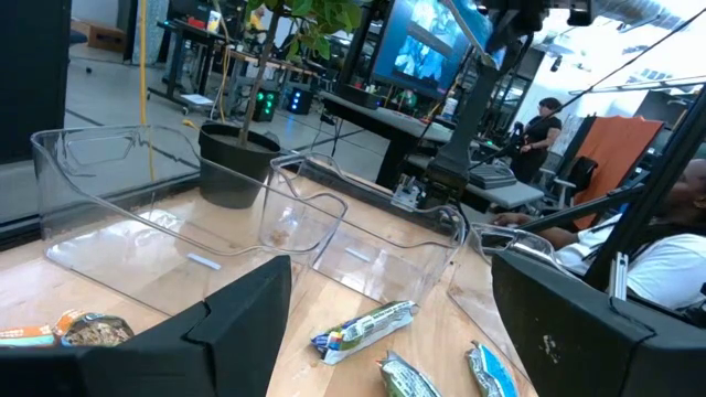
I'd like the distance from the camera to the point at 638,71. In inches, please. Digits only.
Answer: 169.2
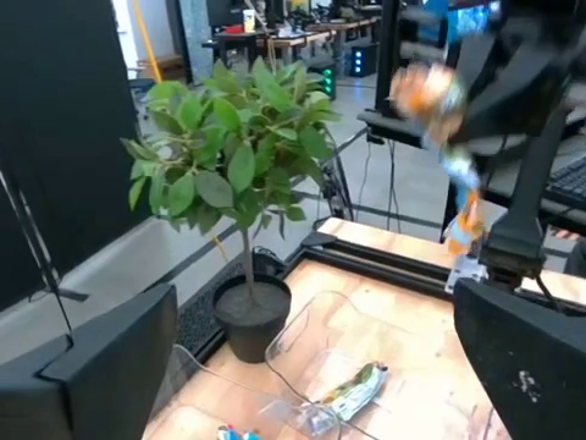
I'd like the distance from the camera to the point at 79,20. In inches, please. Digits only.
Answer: 80.3
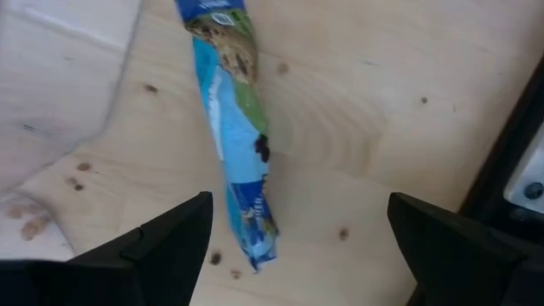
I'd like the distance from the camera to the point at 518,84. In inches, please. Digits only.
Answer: 5.8
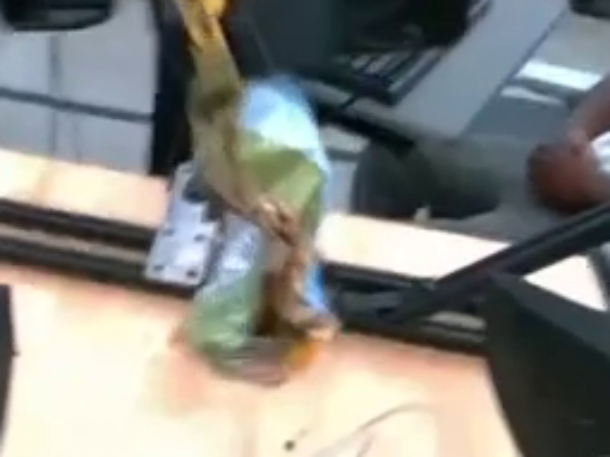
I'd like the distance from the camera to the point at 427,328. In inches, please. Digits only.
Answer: 29.0
